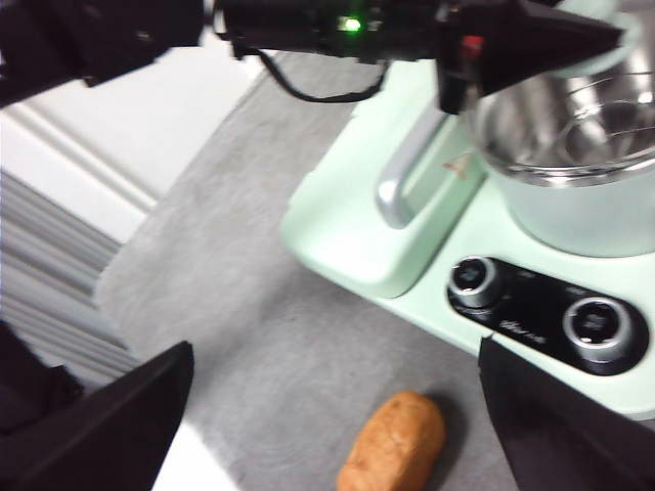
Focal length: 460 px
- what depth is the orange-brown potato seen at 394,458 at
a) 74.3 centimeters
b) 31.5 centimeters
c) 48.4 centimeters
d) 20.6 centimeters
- b
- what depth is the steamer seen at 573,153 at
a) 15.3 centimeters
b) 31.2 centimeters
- b
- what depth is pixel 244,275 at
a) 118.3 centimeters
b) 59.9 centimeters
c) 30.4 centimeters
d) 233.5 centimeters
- b
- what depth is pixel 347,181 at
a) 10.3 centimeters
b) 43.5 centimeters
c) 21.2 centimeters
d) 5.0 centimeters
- b
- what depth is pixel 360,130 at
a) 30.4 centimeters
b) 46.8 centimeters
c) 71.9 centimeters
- b
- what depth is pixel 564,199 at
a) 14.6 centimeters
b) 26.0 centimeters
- b
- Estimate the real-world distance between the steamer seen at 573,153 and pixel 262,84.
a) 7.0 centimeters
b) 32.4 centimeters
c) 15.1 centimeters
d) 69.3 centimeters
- d
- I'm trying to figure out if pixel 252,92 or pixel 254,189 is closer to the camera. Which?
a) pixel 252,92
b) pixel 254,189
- b
